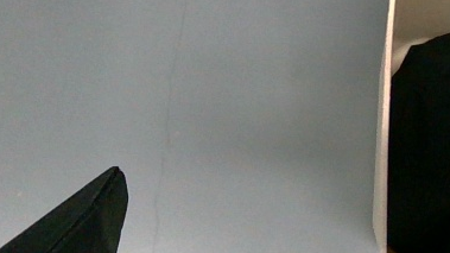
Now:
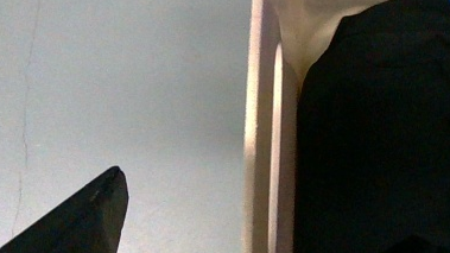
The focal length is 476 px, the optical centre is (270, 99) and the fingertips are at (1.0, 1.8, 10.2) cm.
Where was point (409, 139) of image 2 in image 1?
out of view
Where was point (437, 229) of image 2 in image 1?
out of view
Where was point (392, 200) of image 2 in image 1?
[449, 175]
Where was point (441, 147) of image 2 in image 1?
out of view
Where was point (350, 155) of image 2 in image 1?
[419, 142]
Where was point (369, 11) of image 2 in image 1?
[432, 41]
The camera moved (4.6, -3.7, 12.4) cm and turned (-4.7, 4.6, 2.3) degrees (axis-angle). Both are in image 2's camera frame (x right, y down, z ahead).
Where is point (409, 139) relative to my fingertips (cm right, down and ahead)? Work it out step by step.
Same point in image 1: out of view, so can't triangulate
Estimated depth ≈ 30.5 cm
Right of the camera = (x - centre x) × depth / focal length = (409 - 270) × 30.5 / 476 = 8.9 cm
Down from the camera = (y - centre y) × depth / focal length = (139 - 99) × 30.5 / 476 = 2.6 cm
From the fingertips = (right, down, depth) - fingertips = (8.9, 2.6, 30.5) - (1.0, 1.8, 10.2) = (7.9, 0.8, 20.3) cm
Would closing now pinch that exact spot? no
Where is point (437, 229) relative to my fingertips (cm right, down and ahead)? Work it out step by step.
Same point in image 1: out of view, so can't triangulate
Estimated depth ≈ 29.1 cm
Right of the camera = (x - centre x) × depth / focal length = (437 - 270) × 29.1 / 476 = 10.2 cm
Down from the camera = (y - centre y) × depth / focal length = (229 - 99) × 29.1 / 476 = 7.9 cm
From the fingertips = (right, down, depth) - fingertips = (10.2, 7.9, 29.1) - (1.0, 1.8, 10.2) = (9.2, 6.1, 18.9) cm
Would closing now pinch that exact spot? no
